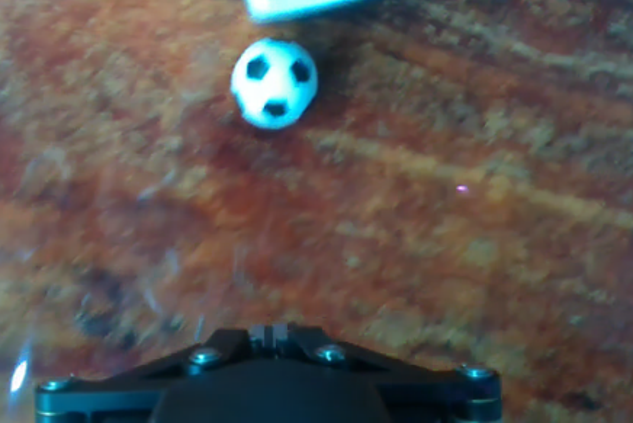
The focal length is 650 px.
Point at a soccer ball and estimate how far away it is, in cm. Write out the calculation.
Pixel: (273, 79)
Edge pixels: (274, 39), (274, 128)
Size in pixels = 128 - 39 = 89 px
Real size ≈ 3.6 cm
Distance from the camera = focal length · real size / size in pixels = 650 · 3.6 / 89 = 26.3 cm
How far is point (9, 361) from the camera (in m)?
0.302
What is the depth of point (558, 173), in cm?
30.7
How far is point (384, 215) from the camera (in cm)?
30.5
